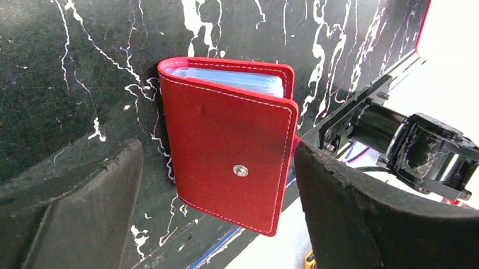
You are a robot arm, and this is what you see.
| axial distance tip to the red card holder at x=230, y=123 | 1.3 centimeters |
